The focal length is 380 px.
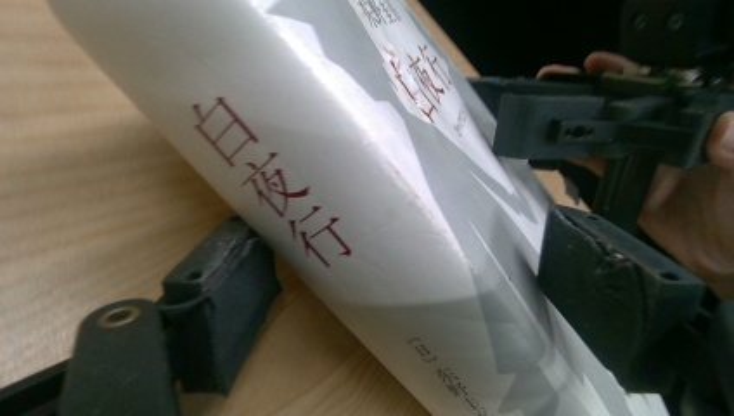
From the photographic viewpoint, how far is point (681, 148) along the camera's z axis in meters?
0.134

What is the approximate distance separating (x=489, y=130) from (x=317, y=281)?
4.04 inches

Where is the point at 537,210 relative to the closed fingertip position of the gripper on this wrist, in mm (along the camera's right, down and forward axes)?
(56, -7, 30)

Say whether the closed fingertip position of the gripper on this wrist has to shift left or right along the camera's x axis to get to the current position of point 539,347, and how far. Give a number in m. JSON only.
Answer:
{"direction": "right", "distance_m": 0.026}

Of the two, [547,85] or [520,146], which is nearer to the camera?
[520,146]

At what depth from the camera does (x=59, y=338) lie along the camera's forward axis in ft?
0.255

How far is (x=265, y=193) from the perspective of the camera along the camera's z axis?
0.223ft

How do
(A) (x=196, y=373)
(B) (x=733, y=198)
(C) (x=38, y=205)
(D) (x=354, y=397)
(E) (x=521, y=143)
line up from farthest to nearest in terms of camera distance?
(B) (x=733, y=198), (E) (x=521, y=143), (D) (x=354, y=397), (C) (x=38, y=205), (A) (x=196, y=373)

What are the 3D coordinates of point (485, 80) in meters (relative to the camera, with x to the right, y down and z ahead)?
(0.063, -0.068, 0.200)

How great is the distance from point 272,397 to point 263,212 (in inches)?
2.20

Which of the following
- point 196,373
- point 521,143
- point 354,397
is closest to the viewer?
point 196,373

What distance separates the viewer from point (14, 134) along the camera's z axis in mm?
93

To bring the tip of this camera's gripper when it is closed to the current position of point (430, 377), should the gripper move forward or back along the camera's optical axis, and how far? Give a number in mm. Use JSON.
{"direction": "back", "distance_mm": 34}

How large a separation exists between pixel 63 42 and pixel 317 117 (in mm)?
109

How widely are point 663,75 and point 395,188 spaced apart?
0.185m

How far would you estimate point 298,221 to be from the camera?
0.226ft

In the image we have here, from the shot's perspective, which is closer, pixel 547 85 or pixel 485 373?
pixel 485 373

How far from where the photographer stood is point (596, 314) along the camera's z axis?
0.076 m

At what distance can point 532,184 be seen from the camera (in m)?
0.166

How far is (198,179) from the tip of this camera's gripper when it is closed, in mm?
66

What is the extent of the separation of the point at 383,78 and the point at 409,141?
0.016m

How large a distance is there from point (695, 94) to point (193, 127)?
19.0 centimetres

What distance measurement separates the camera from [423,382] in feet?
0.268

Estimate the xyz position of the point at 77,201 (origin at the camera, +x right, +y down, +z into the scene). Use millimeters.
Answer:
(-73, -2, 94)

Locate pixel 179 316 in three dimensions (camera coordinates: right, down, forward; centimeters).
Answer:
(-3.1, 1.8, 6.1)

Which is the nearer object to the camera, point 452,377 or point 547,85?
point 452,377

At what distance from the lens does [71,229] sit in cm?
9.0
